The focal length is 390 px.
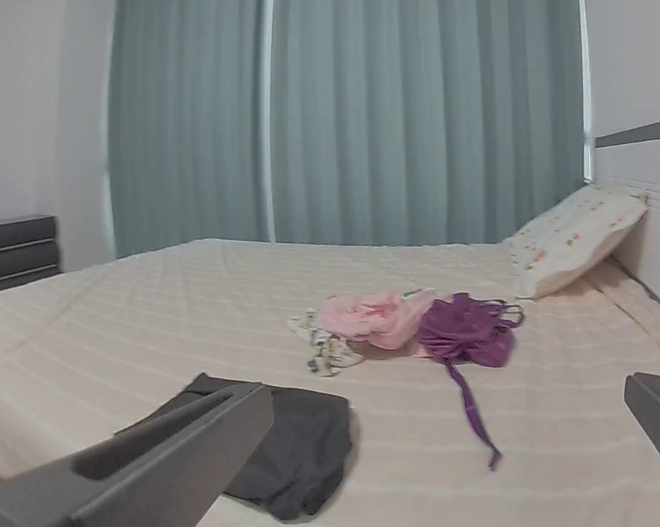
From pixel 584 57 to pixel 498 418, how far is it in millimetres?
1788

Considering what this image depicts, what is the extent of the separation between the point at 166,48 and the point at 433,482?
9.758 ft

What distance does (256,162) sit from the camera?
2335 mm

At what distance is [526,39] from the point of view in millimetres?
1528

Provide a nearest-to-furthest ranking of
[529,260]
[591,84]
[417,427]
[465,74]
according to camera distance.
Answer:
[417,427] → [529,260] → [591,84] → [465,74]

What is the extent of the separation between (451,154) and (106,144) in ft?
8.644

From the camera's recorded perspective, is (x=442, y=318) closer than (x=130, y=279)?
Yes

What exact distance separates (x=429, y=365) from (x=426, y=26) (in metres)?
1.762

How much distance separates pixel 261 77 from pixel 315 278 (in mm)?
1473

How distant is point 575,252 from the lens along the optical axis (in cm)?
86.8

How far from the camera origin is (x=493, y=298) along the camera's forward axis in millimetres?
971

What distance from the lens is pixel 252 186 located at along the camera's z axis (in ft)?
7.789

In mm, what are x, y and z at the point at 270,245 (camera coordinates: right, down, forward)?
(-292, -85, 1957)

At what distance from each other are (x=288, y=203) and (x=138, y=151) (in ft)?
4.381

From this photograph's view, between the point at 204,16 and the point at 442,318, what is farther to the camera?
the point at 204,16

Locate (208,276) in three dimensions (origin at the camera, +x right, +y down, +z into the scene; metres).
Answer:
(-0.440, 0.053, 1.443)

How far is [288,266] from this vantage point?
1.545m

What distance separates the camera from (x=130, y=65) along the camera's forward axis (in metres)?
2.652

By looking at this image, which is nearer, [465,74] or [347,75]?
[465,74]

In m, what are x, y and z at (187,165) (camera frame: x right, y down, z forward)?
(-0.980, -0.624, 2.582)

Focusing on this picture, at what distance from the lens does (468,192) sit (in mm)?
1863

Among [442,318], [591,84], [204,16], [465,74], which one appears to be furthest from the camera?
[204,16]

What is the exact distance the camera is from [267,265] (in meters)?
1.572
